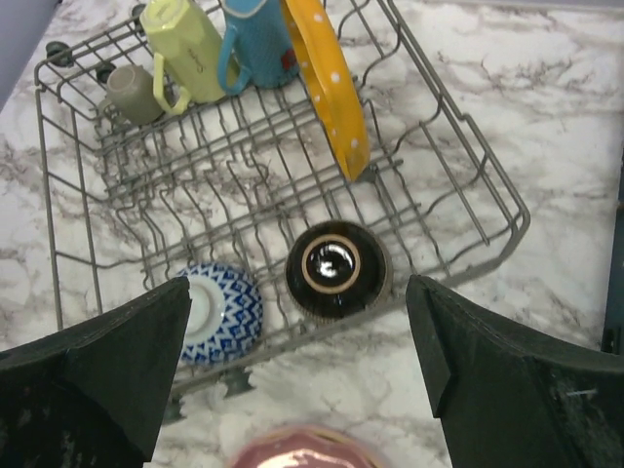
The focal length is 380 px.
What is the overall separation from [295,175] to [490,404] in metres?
0.40

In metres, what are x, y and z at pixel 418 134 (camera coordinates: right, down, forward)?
(0.121, -0.120, 0.445)

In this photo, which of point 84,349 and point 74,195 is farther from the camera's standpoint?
point 74,195

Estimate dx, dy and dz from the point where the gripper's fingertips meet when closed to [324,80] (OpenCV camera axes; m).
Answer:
(0.013, -0.135, 0.133)

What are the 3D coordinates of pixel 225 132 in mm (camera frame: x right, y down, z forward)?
(-116, -135, 493)

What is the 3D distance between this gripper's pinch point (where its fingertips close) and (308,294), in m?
0.21

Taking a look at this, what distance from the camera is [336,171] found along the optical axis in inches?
17.72

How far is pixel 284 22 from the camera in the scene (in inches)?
17.05

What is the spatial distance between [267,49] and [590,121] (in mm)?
366

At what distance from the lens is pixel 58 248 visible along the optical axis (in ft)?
1.66

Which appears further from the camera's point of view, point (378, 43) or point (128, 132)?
point (128, 132)

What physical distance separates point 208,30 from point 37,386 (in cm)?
45.9

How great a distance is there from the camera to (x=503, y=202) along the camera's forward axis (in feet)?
1.32

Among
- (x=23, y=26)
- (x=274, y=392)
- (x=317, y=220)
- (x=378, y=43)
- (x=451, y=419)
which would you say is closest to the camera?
(x=451, y=419)

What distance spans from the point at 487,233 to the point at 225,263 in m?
0.29

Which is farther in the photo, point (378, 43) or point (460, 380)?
point (378, 43)

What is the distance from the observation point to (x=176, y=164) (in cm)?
50.3

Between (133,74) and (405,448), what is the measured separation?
0.53m

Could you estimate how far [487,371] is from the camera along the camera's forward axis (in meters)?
0.09

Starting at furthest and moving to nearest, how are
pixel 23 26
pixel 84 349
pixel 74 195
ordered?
1. pixel 23 26
2. pixel 74 195
3. pixel 84 349

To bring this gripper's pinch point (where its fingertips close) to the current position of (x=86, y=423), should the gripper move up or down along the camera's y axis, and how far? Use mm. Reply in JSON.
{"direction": "down", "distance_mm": 22}

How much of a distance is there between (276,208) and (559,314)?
1.030ft

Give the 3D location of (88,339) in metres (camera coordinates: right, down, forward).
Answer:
(-0.052, 0.024, 0.087)

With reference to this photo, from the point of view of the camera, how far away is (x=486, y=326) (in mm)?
92

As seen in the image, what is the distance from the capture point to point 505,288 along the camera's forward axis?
14.93 inches

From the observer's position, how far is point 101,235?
0.50m

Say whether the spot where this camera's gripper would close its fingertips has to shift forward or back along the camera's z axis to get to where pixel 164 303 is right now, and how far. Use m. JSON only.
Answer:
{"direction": "back", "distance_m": 0.024}
